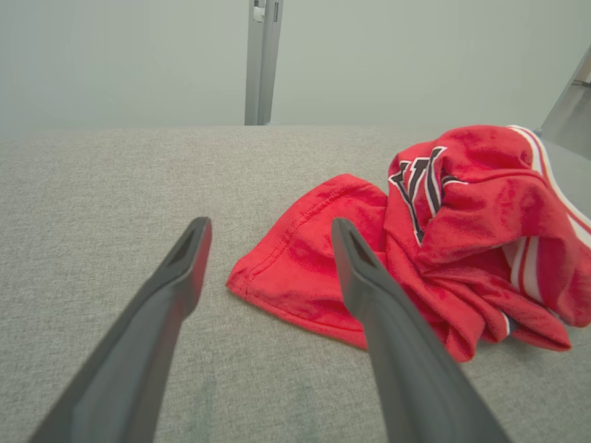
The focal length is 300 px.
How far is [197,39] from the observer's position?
1.905ft

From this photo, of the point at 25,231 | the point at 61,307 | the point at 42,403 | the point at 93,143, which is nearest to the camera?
the point at 42,403

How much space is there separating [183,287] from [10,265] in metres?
0.188

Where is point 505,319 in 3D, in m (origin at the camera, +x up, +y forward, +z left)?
(-0.057, 0.188, -0.122)

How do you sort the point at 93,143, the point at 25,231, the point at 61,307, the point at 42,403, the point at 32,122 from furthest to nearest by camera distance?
the point at 32,122, the point at 93,143, the point at 25,231, the point at 61,307, the point at 42,403

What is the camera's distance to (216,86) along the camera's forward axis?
0.651 m

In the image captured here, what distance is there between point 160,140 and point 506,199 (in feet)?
1.097

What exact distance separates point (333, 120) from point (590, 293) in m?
0.705

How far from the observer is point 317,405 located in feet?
0.521

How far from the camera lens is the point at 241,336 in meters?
0.174

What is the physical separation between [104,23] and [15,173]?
42.7 cm

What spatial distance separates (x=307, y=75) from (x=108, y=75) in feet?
1.451

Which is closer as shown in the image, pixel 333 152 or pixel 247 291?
pixel 247 291

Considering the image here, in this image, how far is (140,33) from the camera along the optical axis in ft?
1.764

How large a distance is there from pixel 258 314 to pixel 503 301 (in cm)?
14.3

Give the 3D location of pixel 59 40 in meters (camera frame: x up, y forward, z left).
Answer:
(0.342, 0.496, 0.442)

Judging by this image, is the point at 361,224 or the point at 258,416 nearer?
the point at 258,416

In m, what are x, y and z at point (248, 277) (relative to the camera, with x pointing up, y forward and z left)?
(-0.035, 0.186, 0.029)

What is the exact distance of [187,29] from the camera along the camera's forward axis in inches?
22.14

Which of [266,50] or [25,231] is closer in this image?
[25,231]

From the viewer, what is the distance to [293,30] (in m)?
0.646

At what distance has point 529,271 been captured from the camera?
0.188 m

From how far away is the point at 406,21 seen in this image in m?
0.714
